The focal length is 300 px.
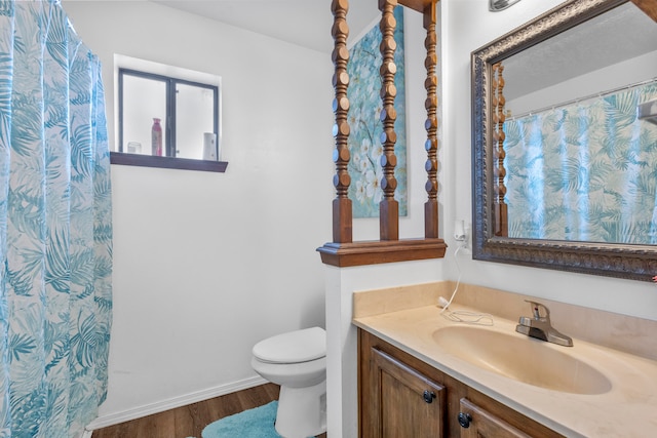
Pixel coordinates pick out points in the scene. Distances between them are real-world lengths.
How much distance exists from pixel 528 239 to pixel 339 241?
65cm

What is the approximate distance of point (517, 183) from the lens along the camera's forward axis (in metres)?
1.09

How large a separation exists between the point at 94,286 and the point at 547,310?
187 centimetres

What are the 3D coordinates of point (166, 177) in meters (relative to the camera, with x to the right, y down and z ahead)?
(-0.99, -0.25, 1.86)

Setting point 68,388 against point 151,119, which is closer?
point 68,388

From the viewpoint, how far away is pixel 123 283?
176cm

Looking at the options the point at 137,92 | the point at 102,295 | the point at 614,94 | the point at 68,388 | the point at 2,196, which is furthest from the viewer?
the point at 137,92

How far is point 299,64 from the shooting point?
7.44 feet

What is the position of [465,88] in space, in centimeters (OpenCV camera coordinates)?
(57, -54, 127)

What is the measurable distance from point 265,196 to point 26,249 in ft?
4.55

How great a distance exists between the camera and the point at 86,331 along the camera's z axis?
130cm

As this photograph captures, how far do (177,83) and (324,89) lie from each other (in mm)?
1048

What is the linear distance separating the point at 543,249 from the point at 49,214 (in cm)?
164

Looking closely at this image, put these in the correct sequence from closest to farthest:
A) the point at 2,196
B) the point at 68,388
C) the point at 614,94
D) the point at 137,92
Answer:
the point at 2,196, the point at 614,94, the point at 68,388, the point at 137,92

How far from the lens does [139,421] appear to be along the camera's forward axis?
1.75 meters

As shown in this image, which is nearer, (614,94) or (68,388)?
(614,94)

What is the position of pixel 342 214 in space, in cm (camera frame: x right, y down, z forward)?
(5, -2, 113)

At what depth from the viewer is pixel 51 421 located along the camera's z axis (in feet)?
3.27

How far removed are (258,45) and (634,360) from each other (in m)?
2.42

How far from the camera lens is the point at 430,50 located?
4.27ft

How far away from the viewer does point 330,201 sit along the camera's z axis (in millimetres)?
2396

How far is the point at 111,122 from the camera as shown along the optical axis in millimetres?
1757

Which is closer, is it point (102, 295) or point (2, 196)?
point (2, 196)
